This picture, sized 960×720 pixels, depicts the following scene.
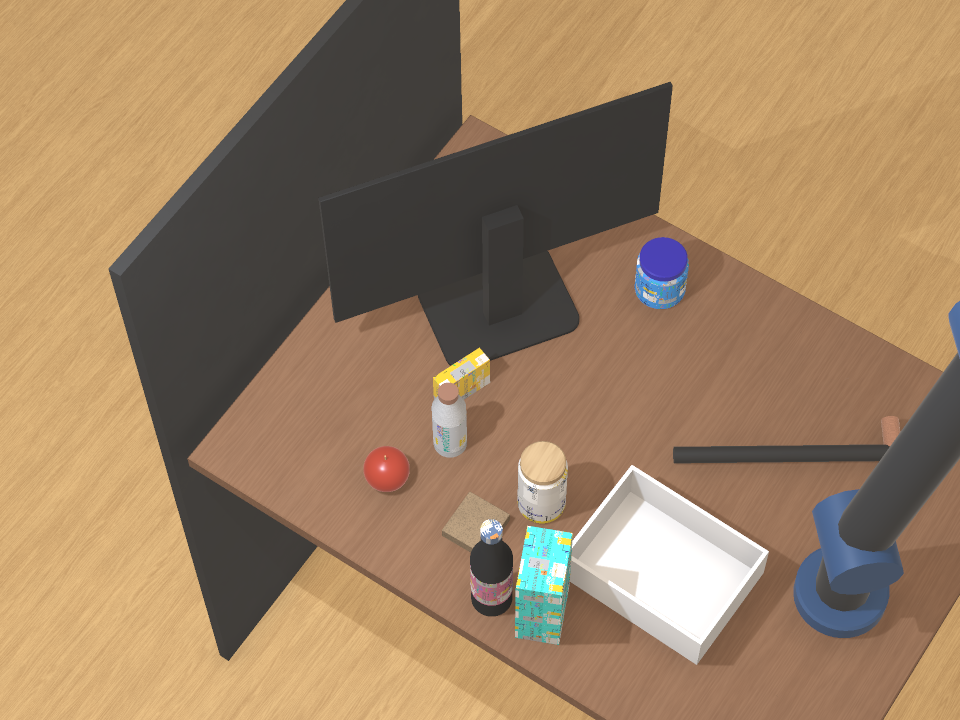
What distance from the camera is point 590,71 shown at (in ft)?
15.428

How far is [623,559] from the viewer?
323.9cm

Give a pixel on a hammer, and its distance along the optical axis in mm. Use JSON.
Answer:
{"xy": [791, 451], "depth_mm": 3300}

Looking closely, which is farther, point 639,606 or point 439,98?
point 439,98

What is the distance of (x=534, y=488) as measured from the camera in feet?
10.401

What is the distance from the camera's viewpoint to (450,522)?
3.251 meters

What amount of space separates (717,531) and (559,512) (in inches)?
9.18

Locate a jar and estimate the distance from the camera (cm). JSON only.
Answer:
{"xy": [661, 273], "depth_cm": 337.3}

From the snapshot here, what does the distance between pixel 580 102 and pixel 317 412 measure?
1.508m

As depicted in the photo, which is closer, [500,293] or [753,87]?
[500,293]

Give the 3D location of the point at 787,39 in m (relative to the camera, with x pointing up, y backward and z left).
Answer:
(0.684, -4.741, -0.656)

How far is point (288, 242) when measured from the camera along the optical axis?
3.315 meters

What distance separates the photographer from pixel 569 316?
11.271 ft

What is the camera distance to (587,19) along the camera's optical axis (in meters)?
4.771

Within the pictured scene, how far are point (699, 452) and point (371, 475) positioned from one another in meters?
0.488

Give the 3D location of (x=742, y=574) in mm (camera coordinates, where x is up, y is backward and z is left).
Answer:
(-312, -3226, -381)

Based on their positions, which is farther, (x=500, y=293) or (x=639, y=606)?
(x=500, y=293)

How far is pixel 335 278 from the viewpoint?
3.196 m

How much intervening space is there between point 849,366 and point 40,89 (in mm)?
2058
